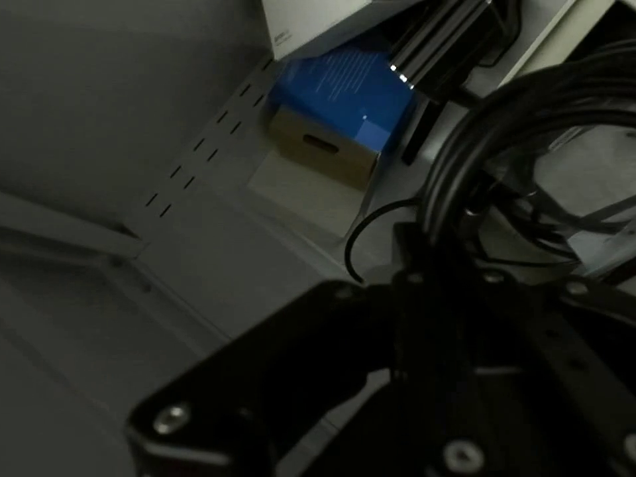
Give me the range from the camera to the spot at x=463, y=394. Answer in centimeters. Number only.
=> 7.5
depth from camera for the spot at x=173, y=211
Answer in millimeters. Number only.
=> 531
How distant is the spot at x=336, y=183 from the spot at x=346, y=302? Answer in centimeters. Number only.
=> 37.9
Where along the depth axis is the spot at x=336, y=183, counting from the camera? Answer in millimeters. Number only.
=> 487
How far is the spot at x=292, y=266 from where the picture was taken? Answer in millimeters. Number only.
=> 504
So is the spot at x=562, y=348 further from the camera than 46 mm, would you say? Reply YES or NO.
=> YES
